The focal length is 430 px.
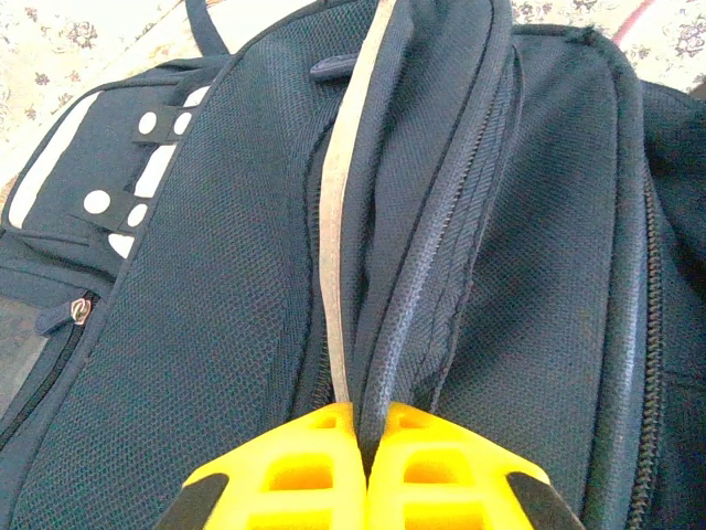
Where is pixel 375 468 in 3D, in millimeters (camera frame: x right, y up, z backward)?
(4, -31, -65)

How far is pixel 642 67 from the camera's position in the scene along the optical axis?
18.62 inches

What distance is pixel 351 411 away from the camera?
84 mm

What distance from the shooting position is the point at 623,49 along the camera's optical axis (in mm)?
469

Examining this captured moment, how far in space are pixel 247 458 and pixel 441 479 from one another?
0.032 meters

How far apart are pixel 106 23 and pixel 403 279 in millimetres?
468

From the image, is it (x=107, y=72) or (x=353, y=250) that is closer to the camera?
(x=353, y=250)

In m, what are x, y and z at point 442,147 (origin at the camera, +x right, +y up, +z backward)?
(0.018, 0.023, -0.086)

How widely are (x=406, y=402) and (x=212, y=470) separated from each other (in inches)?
1.70

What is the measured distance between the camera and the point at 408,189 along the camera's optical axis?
0.088m

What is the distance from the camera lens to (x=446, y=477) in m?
0.071

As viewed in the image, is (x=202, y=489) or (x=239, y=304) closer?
(x=202, y=489)

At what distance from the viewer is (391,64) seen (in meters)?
0.100

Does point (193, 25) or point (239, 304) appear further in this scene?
point (193, 25)

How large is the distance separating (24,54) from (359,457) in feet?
1.483

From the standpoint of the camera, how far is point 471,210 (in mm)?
90

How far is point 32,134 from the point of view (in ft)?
1.290

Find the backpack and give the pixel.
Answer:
[221, 276]
